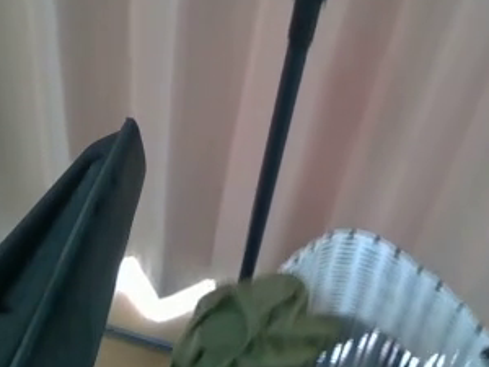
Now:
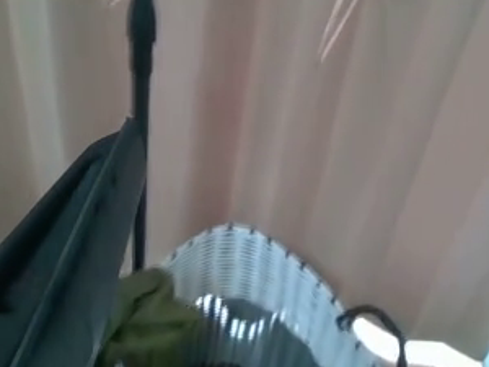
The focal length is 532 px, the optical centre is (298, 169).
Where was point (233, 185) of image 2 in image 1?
[340, 190]
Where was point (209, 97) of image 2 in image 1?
[333, 90]
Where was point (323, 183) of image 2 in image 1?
[437, 197]
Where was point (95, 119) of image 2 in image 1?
[206, 105]
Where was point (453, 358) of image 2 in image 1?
out of view
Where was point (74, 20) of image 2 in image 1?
out of view
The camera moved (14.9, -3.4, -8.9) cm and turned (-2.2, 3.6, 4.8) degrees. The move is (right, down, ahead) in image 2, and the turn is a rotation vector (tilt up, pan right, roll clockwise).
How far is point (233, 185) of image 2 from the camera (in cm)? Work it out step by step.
In image 1: (340, 190)
Lens distortion: small
Without the rotation = (340, 190) rotated by (2.2, -3.6, -4.8) degrees = (307, 167)
Shift in x = 307 - 233 = 74 px
Pixels from centre = 307 - 298 = 9 px
Depth = (focal length * move right - pixels from centre * move ahead) / shift = (532 * 14.9 - 9 * (-8.9)) / 74 = (7926.8 - (-80.1)) / 74 = 8006.9 / 74 = 108.2 cm
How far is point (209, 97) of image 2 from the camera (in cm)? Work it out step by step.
In image 1: (333, 90)
Lens distortion: small
Without the rotation = (333, 90) rotated by (2.2, -3.6, -4.8) degrees = (292, 68)
Shift in x = 292 - 209 = 83 px
Pixels from centre = 292 - 298 = -6 px
Depth = (focal length * move right - pixels from centre * move ahead) / shift = (532 * 14.9 - (-6) * (-8.9)) / 83 = (7926.8 - 53.4) / 83 = 7873.4 / 83 = 94.9 cm
